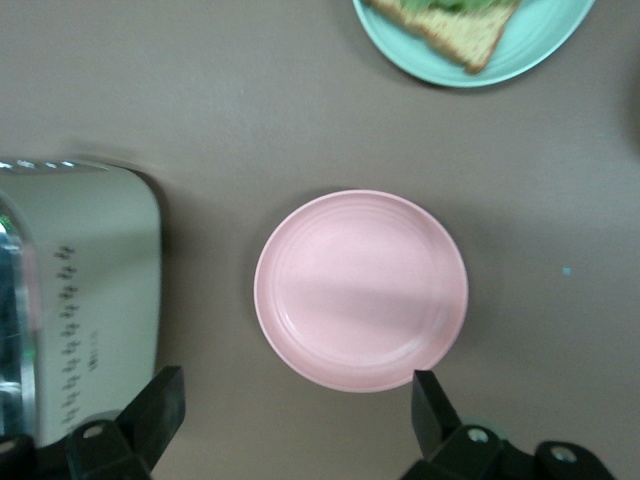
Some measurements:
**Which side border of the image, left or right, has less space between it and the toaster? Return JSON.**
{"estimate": "left"}

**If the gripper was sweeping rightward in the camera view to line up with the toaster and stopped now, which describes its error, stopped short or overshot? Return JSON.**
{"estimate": "overshot"}

